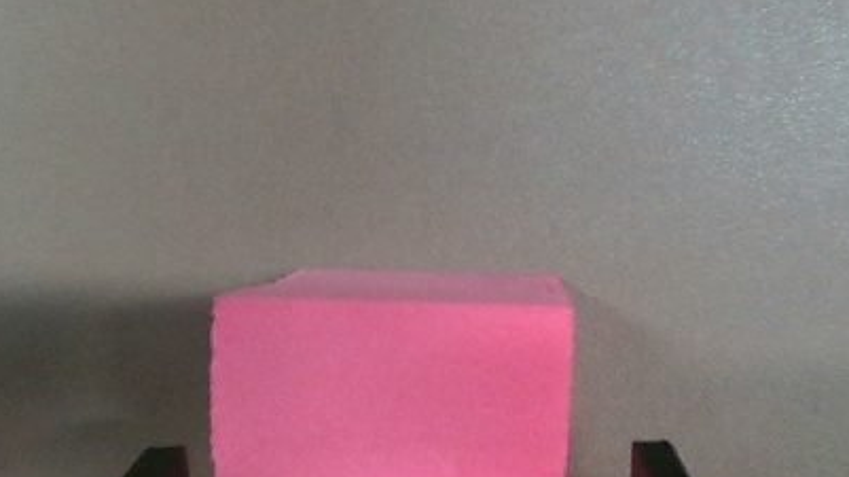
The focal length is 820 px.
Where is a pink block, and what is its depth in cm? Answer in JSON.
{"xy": [392, 405], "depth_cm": 13.2}
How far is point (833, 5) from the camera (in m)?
0.190
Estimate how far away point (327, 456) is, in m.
0.132
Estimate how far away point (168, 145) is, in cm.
19.7
